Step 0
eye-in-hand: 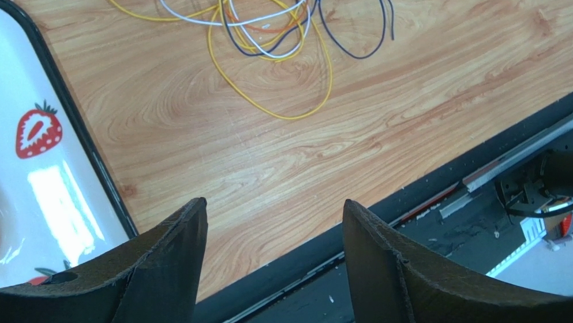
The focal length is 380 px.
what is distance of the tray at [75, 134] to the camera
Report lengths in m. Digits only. 0.282
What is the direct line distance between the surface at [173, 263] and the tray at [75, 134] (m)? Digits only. 0.232
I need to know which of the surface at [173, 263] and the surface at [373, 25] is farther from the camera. surface at [373, 25]
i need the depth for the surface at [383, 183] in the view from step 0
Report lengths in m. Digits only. 0.419
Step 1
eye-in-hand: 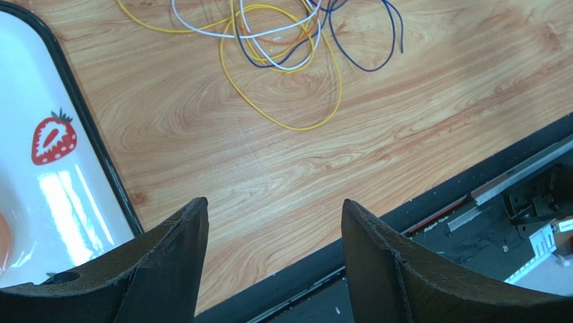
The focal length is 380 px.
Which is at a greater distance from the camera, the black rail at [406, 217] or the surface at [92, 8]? black rail at [406, 217]
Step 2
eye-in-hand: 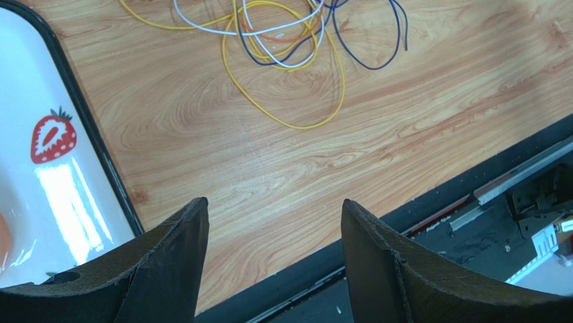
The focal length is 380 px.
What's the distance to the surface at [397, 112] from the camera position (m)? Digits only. 0.419
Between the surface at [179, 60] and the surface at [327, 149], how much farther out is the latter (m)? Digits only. 0.060
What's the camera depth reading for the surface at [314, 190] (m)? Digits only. 0.376
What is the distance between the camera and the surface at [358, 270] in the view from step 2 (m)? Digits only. 0.115
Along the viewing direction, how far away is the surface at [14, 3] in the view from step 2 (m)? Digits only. 0.258
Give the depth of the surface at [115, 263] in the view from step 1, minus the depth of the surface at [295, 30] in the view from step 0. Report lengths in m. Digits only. -0.291
